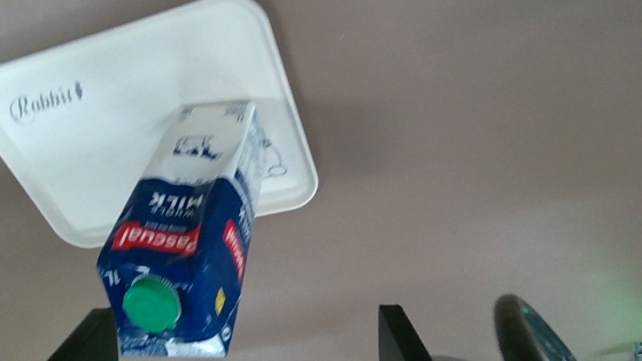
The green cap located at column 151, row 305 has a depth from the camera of 9.7 in.
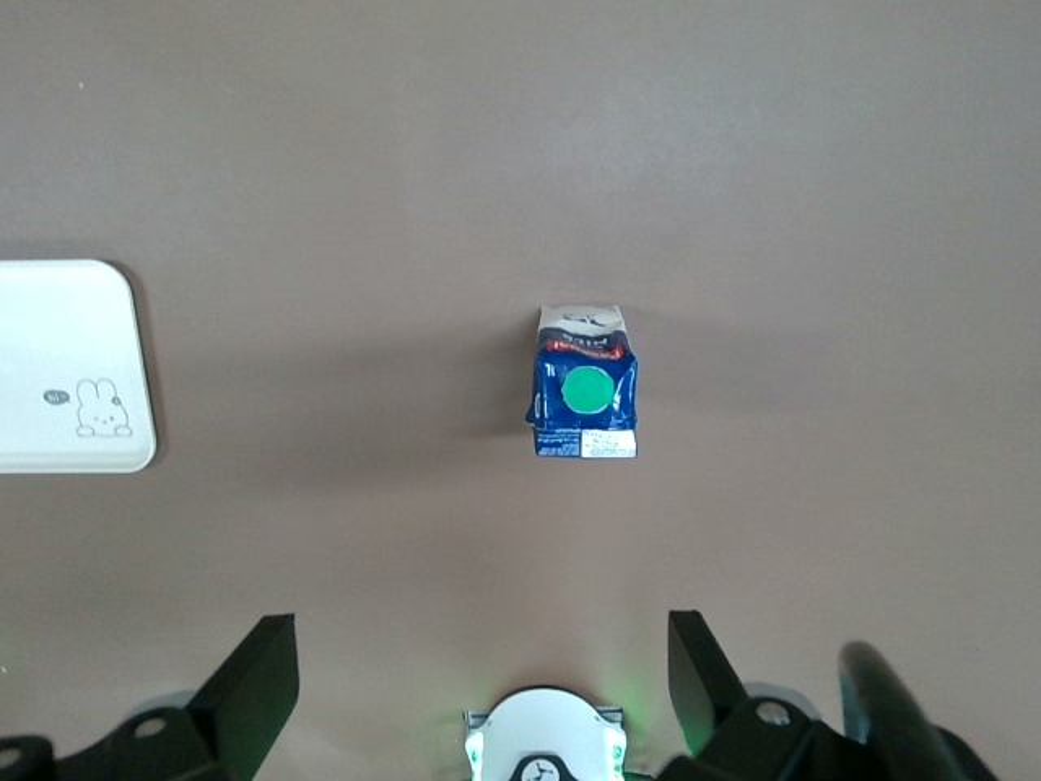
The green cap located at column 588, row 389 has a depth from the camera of 16.9 in.
